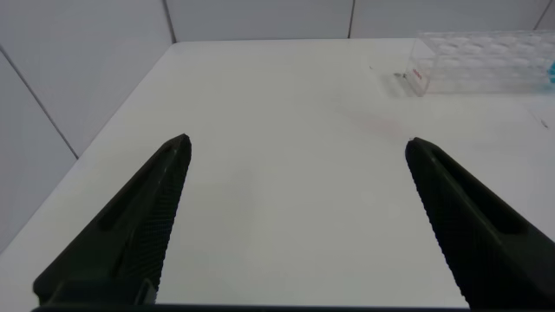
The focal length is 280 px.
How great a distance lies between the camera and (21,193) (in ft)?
0.882

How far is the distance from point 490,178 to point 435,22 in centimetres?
43.7

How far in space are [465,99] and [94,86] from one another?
1.762ft

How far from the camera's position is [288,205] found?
0.288 m

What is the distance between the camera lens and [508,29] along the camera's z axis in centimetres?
60.6

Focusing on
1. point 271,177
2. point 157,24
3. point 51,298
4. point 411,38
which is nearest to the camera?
point 51,298

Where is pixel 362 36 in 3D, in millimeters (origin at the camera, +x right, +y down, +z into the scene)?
(201, -261, 616)

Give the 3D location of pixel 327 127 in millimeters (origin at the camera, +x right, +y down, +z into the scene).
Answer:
(75, -37, 381)

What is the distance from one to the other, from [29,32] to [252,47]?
393mm

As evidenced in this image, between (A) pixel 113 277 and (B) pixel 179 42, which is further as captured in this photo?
(B) pixel 179 42

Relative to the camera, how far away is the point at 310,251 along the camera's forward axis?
0.818ft

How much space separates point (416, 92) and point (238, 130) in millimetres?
290

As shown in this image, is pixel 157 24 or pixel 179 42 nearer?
pixel 157 24

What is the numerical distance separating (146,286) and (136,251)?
0.037 ft

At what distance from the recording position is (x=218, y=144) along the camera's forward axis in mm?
361

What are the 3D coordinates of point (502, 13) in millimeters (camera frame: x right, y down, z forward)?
(487, -299, 586)

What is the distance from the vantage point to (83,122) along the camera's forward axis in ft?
1.156

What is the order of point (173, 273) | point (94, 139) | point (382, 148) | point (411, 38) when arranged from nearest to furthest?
point (173, 273)
point (382, 148)
point (94, 139)
point (411, 38)

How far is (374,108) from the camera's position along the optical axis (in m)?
0.413

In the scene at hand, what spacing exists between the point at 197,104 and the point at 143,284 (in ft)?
1.296

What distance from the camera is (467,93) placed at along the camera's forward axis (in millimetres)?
439

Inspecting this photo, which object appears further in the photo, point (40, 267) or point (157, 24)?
point (157, 24)

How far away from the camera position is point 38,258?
9.81 inches
